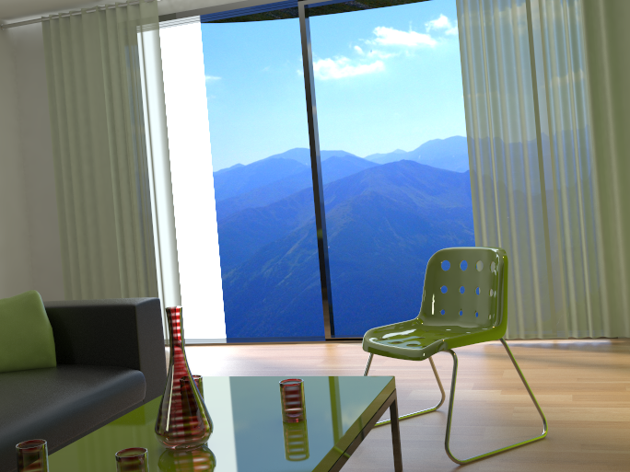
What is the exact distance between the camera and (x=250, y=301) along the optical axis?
11.9 meters

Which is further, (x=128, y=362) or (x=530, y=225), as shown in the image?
(x=530, y=225)

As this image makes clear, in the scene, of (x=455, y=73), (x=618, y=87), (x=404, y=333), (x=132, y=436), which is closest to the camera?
(x=132, y=436)

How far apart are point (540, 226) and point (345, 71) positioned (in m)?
7.10

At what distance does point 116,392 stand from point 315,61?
30.0 ft

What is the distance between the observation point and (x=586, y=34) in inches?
198

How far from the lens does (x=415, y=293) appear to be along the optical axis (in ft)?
38.9

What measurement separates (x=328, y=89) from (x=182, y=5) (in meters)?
6.06

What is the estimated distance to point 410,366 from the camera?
4.82 meters

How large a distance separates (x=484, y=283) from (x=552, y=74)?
7.23 feet

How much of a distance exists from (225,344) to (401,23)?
708cm

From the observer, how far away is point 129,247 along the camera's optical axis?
19.8 feet

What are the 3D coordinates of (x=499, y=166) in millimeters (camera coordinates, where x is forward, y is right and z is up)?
(5248, 1168, 446)

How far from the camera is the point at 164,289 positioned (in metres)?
5.97

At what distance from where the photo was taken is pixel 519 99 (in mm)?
5197

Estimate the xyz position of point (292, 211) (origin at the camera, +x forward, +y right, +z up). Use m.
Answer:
(11.97, -0.33, 0.37)

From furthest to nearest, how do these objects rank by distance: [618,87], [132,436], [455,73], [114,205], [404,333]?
[455,73], [114,205], [618,87], [404,333], [132,436]

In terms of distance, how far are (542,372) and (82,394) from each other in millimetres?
2489

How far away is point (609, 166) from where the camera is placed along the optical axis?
5.09 m

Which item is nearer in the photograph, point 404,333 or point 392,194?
point 404,333

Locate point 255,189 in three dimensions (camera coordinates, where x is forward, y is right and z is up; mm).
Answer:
(11894, -870, 674)

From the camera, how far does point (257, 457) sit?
219 cm

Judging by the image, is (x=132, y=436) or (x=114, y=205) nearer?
(x=132, y=436)
